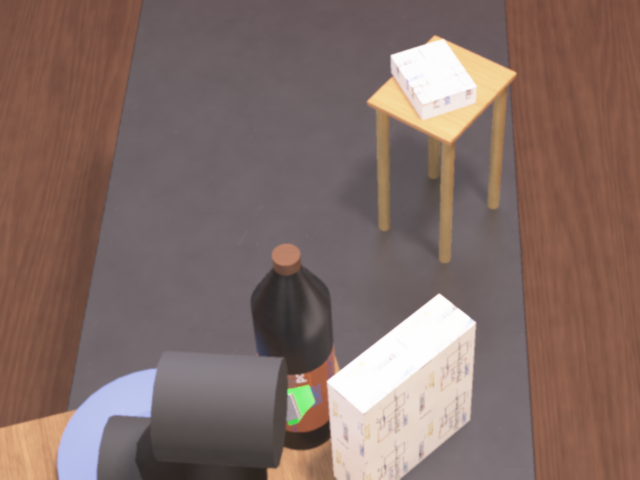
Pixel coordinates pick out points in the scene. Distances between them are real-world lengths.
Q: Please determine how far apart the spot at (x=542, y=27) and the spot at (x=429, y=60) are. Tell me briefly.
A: About 6 feet apart.
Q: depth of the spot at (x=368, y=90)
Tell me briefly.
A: Around 7 feet.
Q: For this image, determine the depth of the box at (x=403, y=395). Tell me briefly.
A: The camera is 5 feet from the box at (x=403, y=395).
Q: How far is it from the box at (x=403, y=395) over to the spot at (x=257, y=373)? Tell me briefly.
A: It comes to 2 feet.
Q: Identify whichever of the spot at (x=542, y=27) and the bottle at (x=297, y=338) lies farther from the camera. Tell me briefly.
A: The spot at (x=542, y=27), it's more distant.
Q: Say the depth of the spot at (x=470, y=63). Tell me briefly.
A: 6 feet from the camera.
